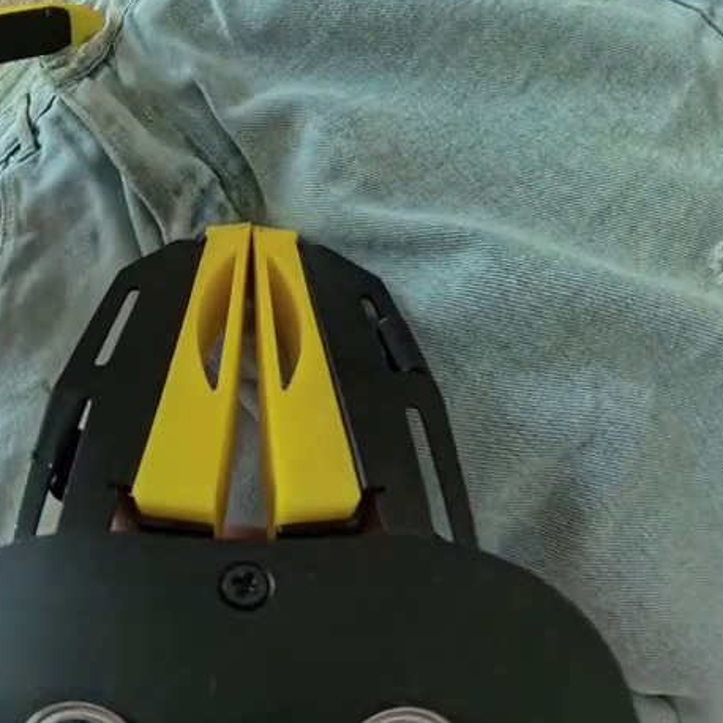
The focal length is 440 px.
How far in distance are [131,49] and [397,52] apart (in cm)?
16.8

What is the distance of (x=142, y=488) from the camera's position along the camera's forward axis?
0.06m

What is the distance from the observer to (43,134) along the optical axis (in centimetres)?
22.3

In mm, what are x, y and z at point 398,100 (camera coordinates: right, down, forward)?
(23, -119, 185)

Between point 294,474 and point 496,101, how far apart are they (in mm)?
187

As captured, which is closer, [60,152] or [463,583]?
[463,583]

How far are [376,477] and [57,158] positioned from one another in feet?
0.93

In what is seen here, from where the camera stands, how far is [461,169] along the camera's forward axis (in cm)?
18.0

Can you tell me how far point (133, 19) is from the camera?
0.637 feet

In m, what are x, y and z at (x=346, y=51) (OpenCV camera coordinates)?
(-0.001, -0.152, 0.185)

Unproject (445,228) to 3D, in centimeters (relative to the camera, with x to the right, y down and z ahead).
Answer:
(3.5, -5.1, 17.3)

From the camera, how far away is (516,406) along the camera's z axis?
6.35 inches

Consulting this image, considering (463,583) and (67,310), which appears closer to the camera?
(463,583)

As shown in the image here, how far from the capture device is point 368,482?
0.237 feet

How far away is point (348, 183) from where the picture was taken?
18.3cm

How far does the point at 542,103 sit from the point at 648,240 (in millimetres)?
77

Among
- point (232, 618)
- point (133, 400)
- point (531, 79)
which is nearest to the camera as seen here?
point (232, 618)

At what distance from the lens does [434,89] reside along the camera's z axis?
18.2cm

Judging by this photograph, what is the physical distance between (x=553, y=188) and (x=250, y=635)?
188 millimetres

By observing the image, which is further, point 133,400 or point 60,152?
point 60,152

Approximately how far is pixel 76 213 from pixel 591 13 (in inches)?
12.23

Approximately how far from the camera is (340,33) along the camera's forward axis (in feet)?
0.60

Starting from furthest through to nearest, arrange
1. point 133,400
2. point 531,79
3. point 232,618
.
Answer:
point 531,79 > point 133,400 > point 232,618
